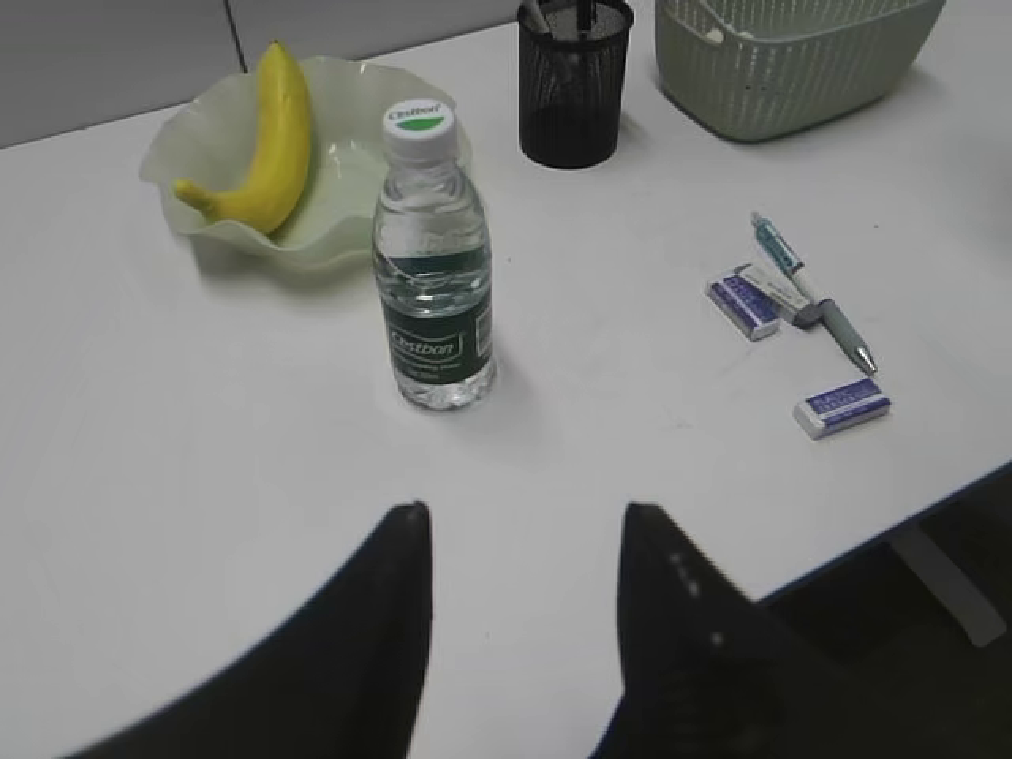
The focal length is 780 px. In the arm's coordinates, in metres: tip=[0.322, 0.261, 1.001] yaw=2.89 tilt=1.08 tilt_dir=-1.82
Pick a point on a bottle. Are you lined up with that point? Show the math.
Bottle: at (430, 261)
Spot straight below the gripper: below the image
Offset right in the image: about -0.039 m
Offset up in the image: about 0.213 m
Image right, in the arm's axes = (cos(yaw), sin(yaw)) = (cos(2.89), sin(2.89)) = (-0.969, 0.249)
Image up, in the arm's axes = (-sin(yaw), cos(yaw)) = (-0.249, -0.969)
Move = offset right * image right + offset up * image up = -0.039 * (-0.969, 0.249) + 0.213 * (-0.249, -0.969) = (-0.015, -0.216) m
New position = tip + move = (0.322, 0.261) + (-0.015, -0.216) = (0.307, 0.045) m
Distance to move = sqrt((-0.015)^2 + (-0.216)^2) = 0.217 m
Lined up (within 0.02 m)? 0.217 >= 0.02, so no
